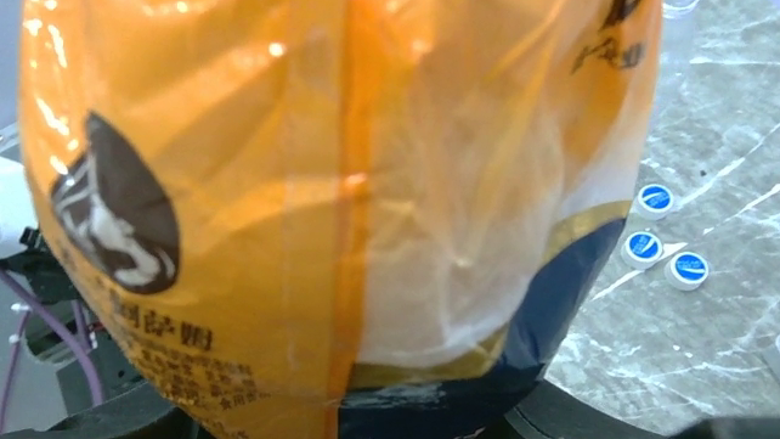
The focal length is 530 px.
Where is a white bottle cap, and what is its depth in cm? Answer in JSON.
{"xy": [687, 270], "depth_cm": 44.6}
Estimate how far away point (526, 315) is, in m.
0.068
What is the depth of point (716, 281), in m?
0.453
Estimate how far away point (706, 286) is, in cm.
45.2
